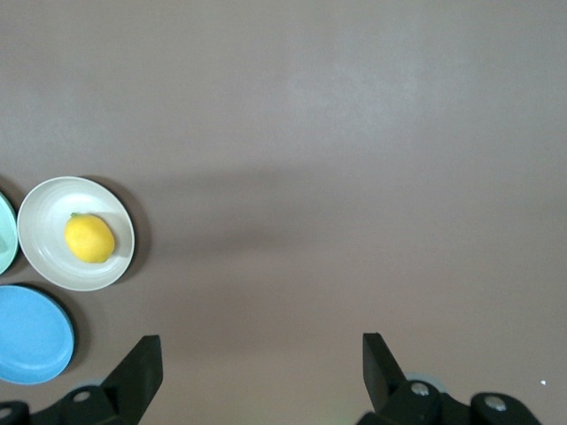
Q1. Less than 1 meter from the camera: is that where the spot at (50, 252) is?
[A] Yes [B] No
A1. [A] Yes

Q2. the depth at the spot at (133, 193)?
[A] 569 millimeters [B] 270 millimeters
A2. [A] 569 millimeters

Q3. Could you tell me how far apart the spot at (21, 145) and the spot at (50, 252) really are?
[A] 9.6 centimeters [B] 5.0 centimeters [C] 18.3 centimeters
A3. [C] 18.3 centimeters

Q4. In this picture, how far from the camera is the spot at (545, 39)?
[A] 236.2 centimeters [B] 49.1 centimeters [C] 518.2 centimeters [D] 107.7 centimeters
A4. [B] 49.1 centimeters

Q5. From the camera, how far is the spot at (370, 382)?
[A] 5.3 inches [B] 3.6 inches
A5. [A] 5.3 inches

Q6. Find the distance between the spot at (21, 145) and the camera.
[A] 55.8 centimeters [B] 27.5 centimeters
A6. [A] 55.8 centimeters

